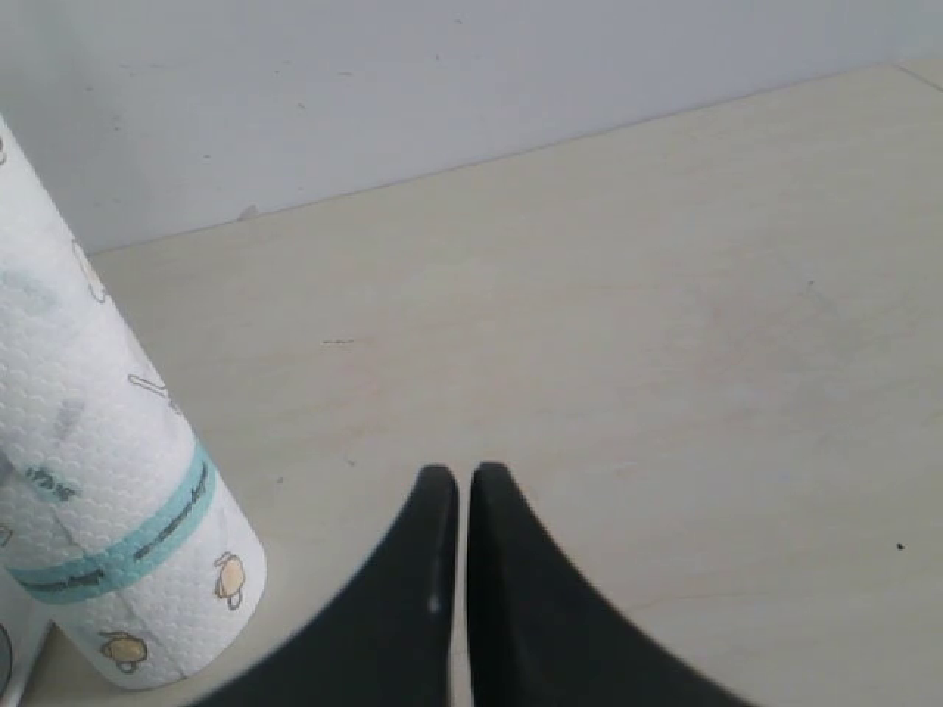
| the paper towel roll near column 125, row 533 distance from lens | 26.9 cm. |
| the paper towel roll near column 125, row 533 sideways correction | Left by 12.4 cm. |
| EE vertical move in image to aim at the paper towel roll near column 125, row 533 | Down. |
